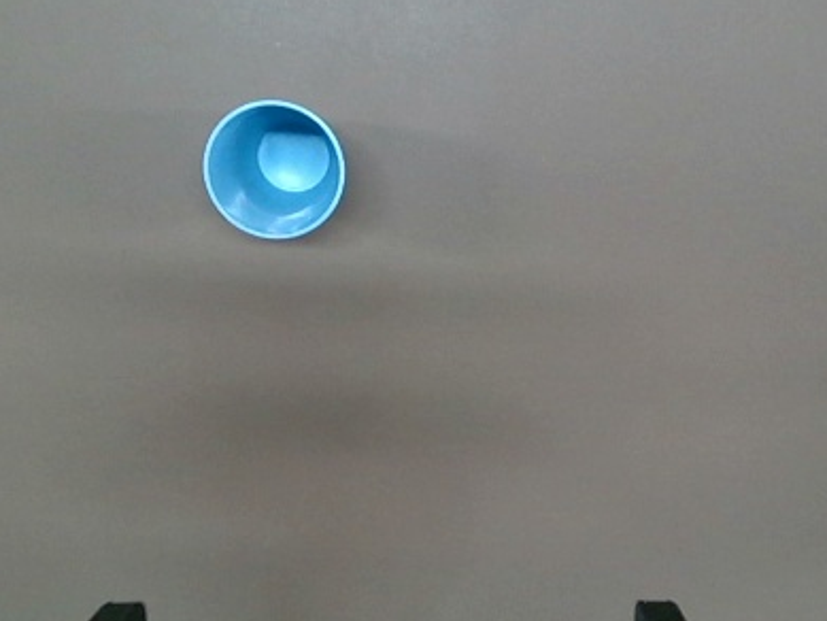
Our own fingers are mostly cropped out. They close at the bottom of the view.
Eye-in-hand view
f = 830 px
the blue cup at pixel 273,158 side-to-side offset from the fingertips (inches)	left: 4
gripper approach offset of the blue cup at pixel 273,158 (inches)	16
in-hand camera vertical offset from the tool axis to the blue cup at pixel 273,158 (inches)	up: 5
